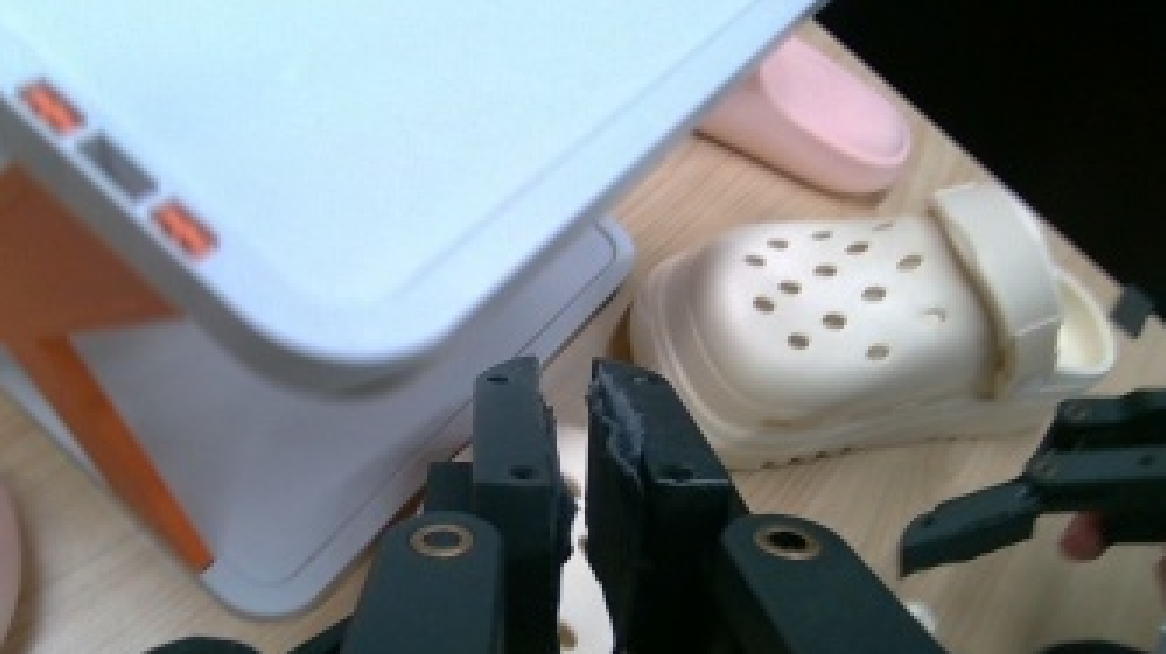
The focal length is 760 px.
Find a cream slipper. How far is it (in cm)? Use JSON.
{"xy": [842, 333], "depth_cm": 29.3}
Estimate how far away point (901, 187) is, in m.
0.469
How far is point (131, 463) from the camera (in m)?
0.206
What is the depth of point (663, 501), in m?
0.078
